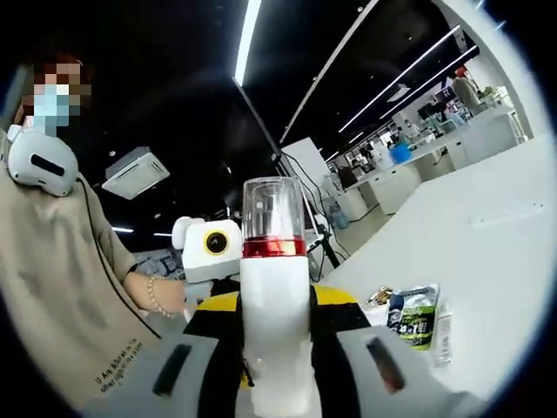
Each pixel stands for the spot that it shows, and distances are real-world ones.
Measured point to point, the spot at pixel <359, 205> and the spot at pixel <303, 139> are 2.49 m apart.
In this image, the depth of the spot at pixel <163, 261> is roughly 4.60 m.
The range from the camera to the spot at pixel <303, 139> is 4.87 m.
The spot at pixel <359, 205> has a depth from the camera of 3.51 m.
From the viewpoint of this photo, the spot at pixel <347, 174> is 3.53 m away.
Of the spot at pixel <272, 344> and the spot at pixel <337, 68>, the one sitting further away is the spot at pixel <337, 68>.
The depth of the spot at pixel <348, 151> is 5.21 m.
